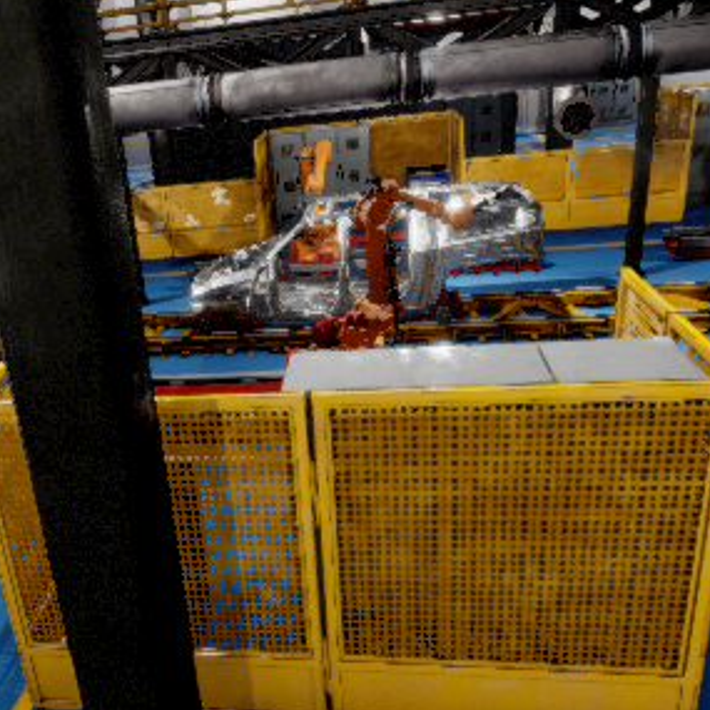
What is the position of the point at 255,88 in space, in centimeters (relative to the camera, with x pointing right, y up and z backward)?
(-108, 272, -832)

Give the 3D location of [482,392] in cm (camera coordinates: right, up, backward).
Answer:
(58, -20, -409)

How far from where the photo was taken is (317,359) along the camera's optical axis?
4717 mm

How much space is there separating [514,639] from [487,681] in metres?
0.34

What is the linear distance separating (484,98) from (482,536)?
1887 cm

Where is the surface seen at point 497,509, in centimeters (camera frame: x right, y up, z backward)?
(70, -82, -436)

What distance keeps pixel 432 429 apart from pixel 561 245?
39.6ft

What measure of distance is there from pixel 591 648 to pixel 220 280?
7394 millimetres

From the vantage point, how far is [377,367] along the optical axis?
4568 millimetres

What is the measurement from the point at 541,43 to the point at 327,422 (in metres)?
5.55

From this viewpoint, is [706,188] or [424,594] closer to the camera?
[424,594]

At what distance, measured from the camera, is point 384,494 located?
4340mm

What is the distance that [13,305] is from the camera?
2.62 meters

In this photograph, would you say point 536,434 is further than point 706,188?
No

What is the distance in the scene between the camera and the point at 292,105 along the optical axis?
841 cm

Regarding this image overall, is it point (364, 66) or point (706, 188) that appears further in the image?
point (706, 188)

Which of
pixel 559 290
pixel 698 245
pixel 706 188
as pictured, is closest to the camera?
pixel 559 290

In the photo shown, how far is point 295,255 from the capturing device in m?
14.4

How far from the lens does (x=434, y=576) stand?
470 cm

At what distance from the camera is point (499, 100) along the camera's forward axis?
71.5 ft

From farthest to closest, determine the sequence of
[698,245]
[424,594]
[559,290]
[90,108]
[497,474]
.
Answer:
[698,245] → [559,290] → [424,594] → [497,474] → [90,108]

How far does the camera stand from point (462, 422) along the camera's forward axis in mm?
4185

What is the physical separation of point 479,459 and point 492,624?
1.18m
